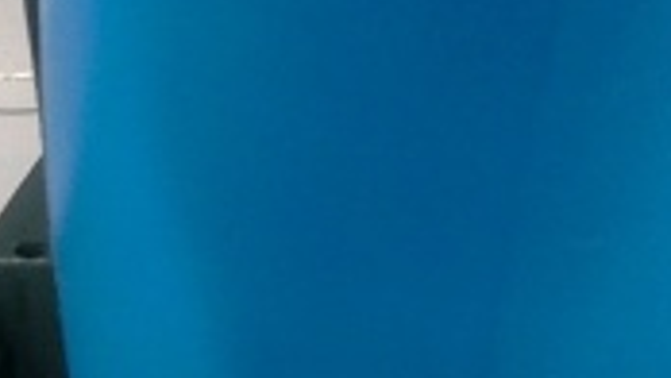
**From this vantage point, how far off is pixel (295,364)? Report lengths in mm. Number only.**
54

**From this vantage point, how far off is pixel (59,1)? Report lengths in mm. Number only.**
52

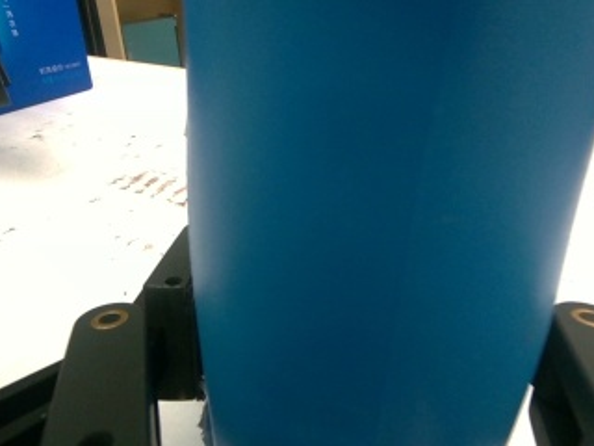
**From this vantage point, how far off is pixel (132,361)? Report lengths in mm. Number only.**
63

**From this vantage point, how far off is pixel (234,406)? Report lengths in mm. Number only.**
65

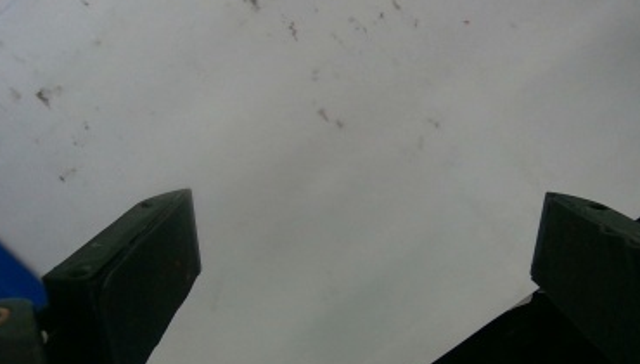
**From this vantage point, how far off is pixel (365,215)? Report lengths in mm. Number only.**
234

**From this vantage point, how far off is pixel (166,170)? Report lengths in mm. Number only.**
223

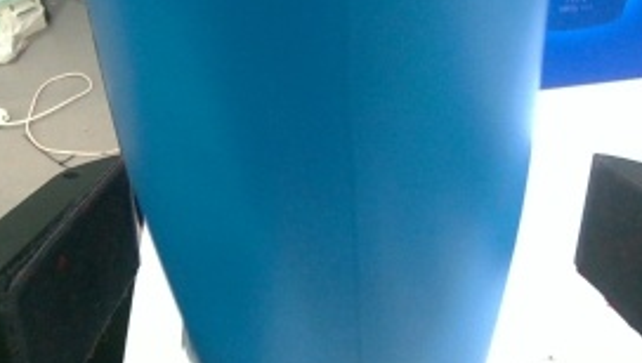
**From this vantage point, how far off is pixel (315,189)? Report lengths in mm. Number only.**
61

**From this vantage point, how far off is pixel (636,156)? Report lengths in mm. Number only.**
332

